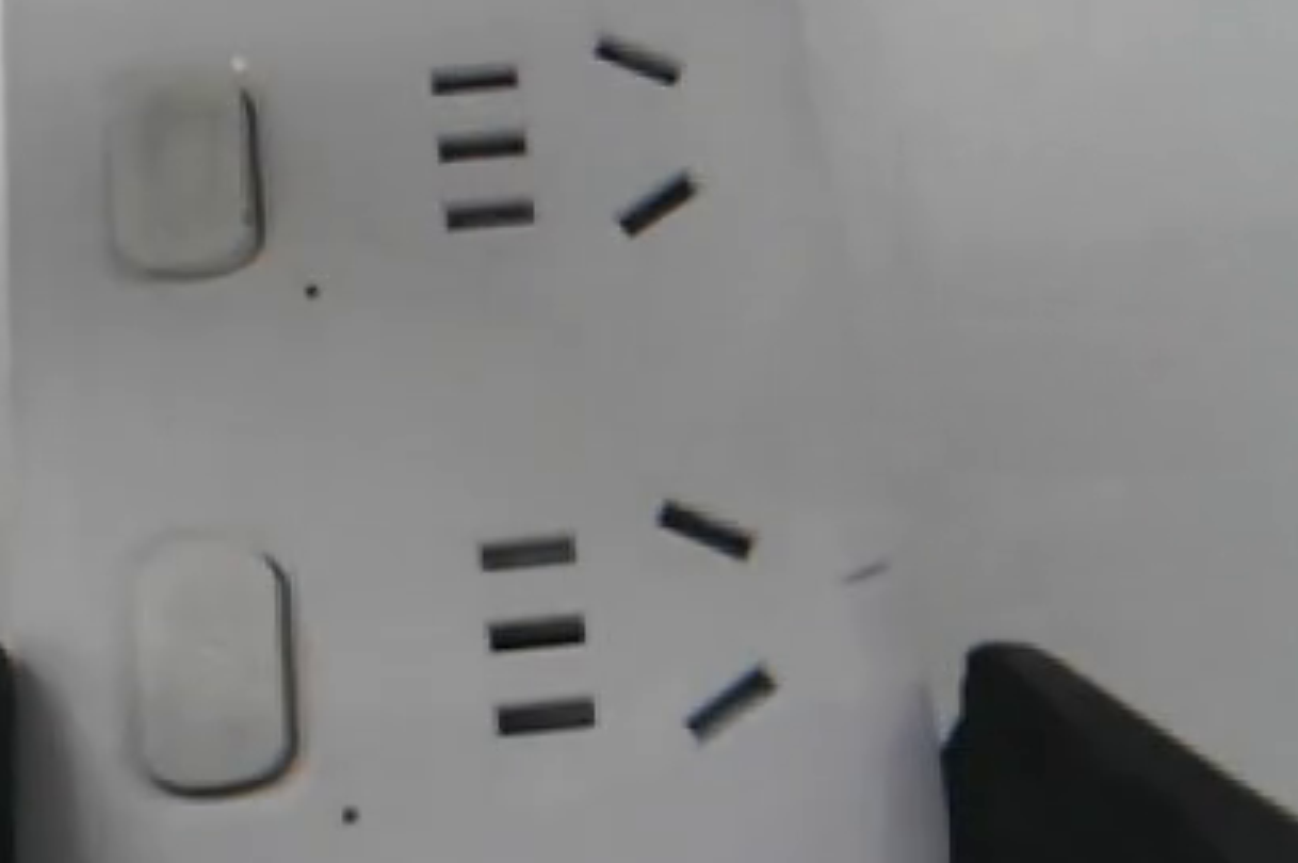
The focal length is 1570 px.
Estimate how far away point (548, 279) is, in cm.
12.2
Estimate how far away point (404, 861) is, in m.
0.111
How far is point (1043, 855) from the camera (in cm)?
9.9
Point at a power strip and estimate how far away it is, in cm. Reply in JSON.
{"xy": [477, 746], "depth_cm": 11.3}
